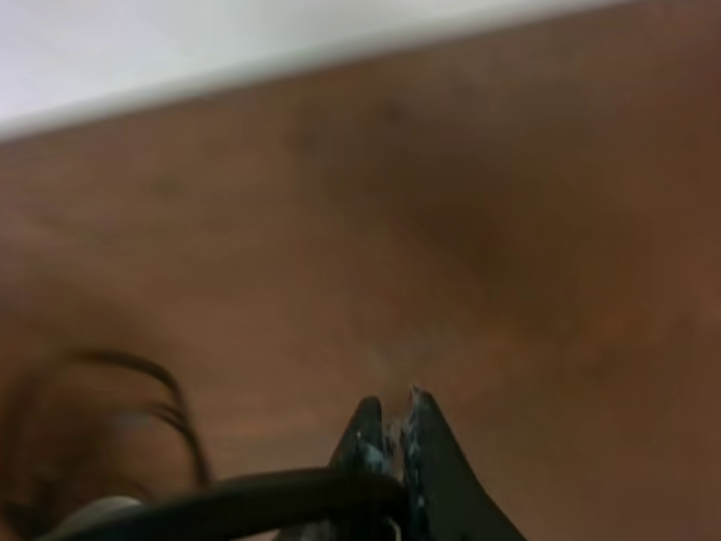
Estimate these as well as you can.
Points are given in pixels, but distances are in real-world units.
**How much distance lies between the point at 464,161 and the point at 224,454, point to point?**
31.9 cm

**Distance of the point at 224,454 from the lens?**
37.5 cm

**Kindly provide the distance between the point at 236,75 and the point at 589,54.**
35.2 cm

